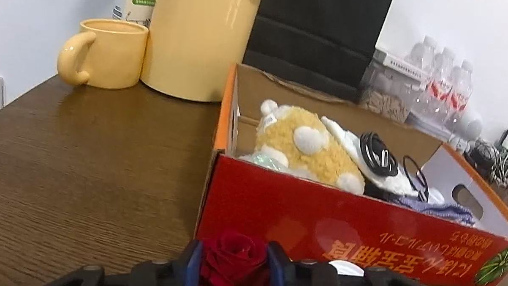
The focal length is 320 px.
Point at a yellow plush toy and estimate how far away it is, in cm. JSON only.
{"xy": [304, 145], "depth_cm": 22.0}
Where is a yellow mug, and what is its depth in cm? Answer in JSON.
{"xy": [109, 58], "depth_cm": 35.1}
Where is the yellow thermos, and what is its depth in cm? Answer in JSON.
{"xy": [212, 6], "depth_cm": 34.4}
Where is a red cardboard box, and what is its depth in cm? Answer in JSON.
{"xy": [343, 221], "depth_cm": 18.4}
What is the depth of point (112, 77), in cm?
36.8
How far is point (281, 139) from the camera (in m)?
0.223
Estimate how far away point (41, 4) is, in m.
0.556
